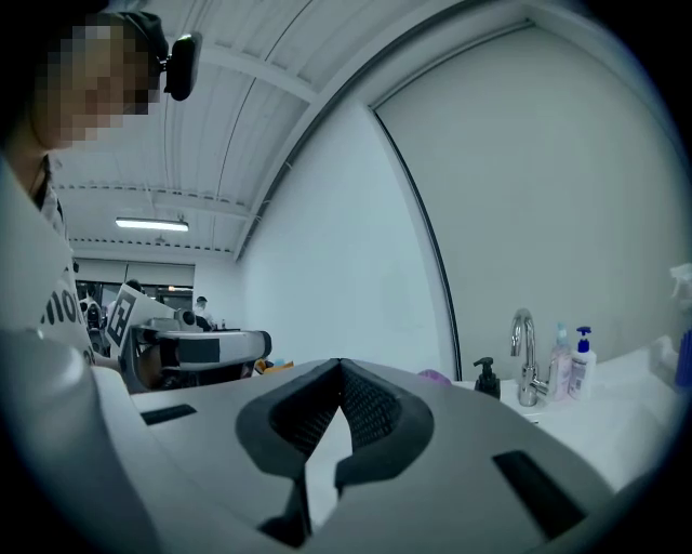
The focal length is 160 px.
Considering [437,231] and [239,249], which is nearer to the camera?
[437,231]

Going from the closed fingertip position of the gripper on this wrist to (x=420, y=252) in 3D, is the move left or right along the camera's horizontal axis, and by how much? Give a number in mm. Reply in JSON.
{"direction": "right", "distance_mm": 275}

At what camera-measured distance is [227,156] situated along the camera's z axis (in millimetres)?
1319

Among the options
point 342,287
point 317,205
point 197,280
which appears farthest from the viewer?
point 197,280

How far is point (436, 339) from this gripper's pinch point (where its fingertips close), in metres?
0.501

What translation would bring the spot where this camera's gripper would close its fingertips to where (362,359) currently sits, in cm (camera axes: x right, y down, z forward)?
(9.4, 30.7, 59.4)

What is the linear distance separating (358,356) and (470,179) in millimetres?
935

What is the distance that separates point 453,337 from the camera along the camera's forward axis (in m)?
0.574

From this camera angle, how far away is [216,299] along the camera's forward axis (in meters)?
2.972

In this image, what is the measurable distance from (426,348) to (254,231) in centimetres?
291.2

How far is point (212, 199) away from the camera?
1845mm

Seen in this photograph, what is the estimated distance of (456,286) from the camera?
0.585 metres

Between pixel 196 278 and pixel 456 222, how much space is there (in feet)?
13.731

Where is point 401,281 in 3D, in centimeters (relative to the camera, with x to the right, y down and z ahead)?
(21.5, 0.4, 58.5)

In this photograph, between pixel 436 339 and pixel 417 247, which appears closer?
pixel 436 339

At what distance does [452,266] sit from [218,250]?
14.028 feet

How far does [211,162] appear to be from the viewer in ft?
4.306

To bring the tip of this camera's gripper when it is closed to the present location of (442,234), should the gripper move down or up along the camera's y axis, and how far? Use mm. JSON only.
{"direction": "up", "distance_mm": 254}

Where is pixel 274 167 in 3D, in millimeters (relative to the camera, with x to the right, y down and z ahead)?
(-743, -1216, 1469)

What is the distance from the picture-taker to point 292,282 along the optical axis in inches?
49.83

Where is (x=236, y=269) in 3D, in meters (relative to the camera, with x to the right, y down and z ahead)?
(-2.482, -0.250, 3.392)

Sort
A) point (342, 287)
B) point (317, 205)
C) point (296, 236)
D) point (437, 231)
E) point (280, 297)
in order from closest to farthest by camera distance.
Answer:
point (437, 231) → point (342, 287) → point (317, 205) → point (296, 236) → point (280, 297)

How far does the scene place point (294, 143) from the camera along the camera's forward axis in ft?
4.081

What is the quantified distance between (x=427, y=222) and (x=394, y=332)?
1.676 ft

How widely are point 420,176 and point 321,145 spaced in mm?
888

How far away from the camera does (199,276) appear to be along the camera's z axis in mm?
2808

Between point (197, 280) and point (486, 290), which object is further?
point (197, 280)
